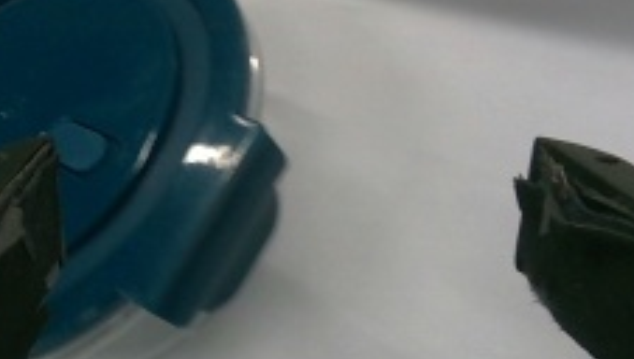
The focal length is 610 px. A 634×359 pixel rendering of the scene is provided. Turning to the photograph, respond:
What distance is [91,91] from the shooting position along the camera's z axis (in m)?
0.165

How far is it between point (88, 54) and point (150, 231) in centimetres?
6.7

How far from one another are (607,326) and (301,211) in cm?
13.3

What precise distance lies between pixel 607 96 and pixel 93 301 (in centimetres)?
16.5

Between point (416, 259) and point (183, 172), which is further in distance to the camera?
point (416, 259)

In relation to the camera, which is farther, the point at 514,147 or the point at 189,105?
the point at 514,147

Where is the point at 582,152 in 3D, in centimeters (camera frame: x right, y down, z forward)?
(3.8, -0.4, 9.3)

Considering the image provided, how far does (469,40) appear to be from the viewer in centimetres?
22.6

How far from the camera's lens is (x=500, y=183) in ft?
0.647

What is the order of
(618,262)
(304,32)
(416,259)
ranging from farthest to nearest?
(304,32) > (416,259) > (618,262)

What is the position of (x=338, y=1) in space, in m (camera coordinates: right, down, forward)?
(0.008, -0.074, 0.252)

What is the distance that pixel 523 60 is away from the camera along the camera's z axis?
21.6 cm

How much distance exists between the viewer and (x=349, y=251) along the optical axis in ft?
0.653

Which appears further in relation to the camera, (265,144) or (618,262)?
(265,144)

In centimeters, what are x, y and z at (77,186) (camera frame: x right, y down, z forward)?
(-6.1, 0.2, 14.9)

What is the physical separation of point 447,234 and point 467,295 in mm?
20

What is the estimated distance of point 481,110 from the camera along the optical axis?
211mm

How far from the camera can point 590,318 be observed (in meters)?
0.087

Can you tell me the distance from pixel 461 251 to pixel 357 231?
0.032 m

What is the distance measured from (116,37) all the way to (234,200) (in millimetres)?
68

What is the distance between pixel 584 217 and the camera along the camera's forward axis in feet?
0.279

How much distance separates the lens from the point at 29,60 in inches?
7.07

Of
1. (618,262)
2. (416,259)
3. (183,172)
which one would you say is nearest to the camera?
(618,262)
